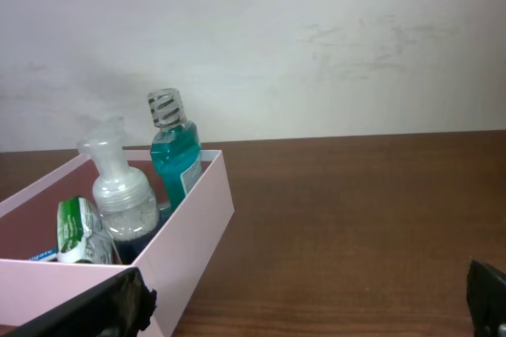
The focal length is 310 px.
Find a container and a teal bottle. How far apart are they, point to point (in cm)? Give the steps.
Container: pixel (196, 229), depth ~ 31.2 cm
Teal bottle: pixel (174, 154), depth ~ 31.2 cm
Gap across the image ~ 7.9 cm
Depth gap = 31.2 - 31.2 = 0.0 cm
Total distance = sqrt(gap across the image**2 + depth gap**2) = sqrt(7.9**2 + 0.0**2) = 7.9 cm
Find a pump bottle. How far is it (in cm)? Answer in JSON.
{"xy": [119, 195], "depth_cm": 24.3}
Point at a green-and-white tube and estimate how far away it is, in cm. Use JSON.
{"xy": [79, 229], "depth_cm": 30.8}
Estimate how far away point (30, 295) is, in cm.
24.7
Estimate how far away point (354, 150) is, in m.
0.562
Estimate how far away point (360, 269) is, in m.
0.319
